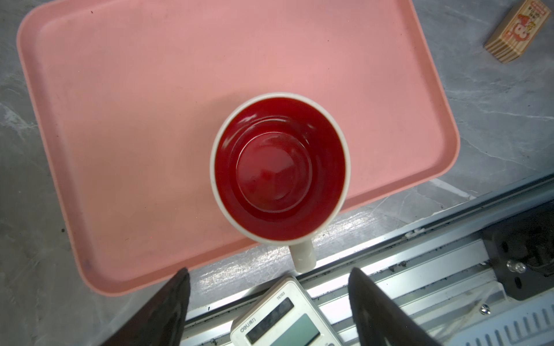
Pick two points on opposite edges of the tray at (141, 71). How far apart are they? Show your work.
Physical span ~ 38.2 cm
Opposite edges: (48, 160), (423, 36)
Span in pixels = sqrt((423 - 48)**2 + (160 - 36)**2) = 395 px
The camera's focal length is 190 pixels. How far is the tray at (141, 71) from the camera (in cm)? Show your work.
Distance = focal length * physical span / span in pixels = 190 * 38.2 / 395 = 18.4 cm
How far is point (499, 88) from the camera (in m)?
0.210
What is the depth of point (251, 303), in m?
0.194
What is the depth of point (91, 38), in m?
0.197
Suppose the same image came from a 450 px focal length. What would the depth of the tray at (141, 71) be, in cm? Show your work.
Distance = focal length * physical span / span in pixels = 450 * 38.2 / 395 = 43.5 cm
